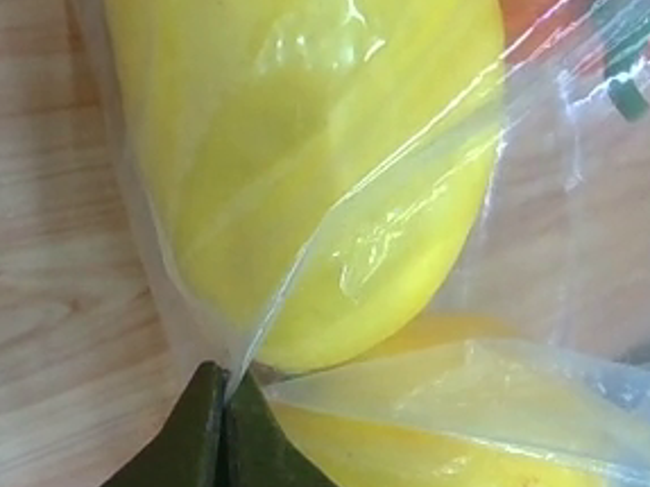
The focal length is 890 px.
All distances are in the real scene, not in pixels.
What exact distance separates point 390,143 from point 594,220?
0.143 meters

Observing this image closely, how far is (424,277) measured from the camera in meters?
0.161

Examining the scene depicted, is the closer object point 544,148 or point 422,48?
point 422,48

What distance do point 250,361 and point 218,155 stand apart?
0.036 meters

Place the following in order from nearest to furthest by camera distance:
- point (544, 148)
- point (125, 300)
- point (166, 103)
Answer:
point (166, 103) < point (125, 300) < point (544, 148)

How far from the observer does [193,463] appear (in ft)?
0.323

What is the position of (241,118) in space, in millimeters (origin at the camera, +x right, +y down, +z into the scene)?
(-13, -19, 136)

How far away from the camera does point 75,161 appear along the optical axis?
0.507 ft

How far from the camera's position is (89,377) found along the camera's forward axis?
0.548 ft

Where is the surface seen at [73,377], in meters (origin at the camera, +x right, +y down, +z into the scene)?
(-0.048, 0.026, 0.165)

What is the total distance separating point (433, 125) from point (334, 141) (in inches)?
0.77

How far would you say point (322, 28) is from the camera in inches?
5.28

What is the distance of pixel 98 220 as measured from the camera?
16.0 cm

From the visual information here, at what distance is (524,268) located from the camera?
0.255m

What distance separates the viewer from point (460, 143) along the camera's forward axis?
155mm

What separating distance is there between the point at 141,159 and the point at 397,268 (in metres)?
0.047

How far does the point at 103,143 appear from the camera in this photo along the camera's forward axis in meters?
0.157

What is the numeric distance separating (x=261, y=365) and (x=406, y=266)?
0.030m

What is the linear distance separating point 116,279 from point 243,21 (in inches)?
2.37

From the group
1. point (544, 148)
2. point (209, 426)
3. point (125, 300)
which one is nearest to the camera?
point (209, 426)

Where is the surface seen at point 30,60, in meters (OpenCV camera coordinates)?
(-0.049, -0.031, 0.144)

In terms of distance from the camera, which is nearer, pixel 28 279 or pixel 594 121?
pixel 28 279

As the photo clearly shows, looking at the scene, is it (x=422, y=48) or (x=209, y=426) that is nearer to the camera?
(x=209, y=426)
